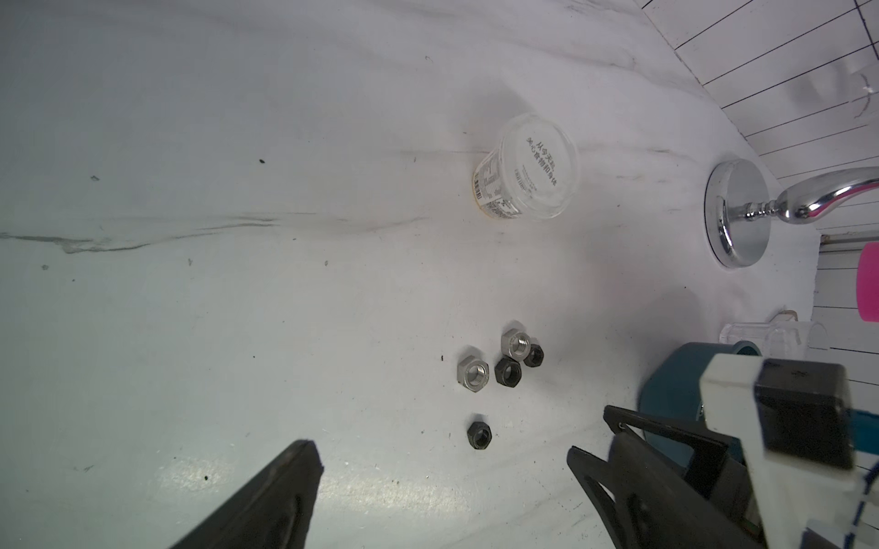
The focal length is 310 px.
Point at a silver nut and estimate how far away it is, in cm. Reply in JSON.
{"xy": [471, 367], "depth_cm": 25.8}
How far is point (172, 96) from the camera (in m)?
0.174
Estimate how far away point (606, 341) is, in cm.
33.6
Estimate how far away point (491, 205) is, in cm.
24.4
